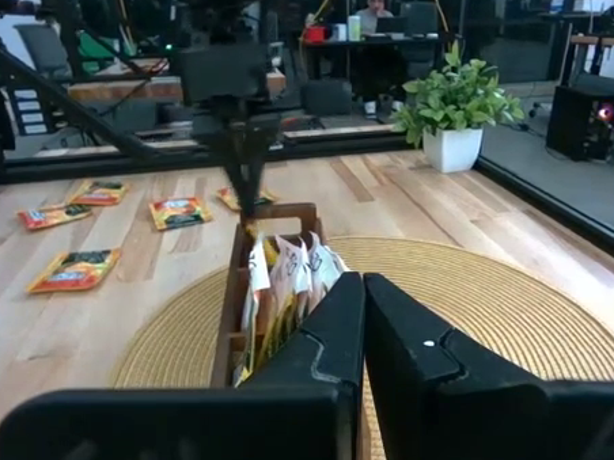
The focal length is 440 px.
The distance between the lens and the spot at (397, 48) is 133 inches.
The distance between the lens and the spot at (590, 322) is 13 inches.
The distance between the lens and the spot at (228, 25) is 13 inches.
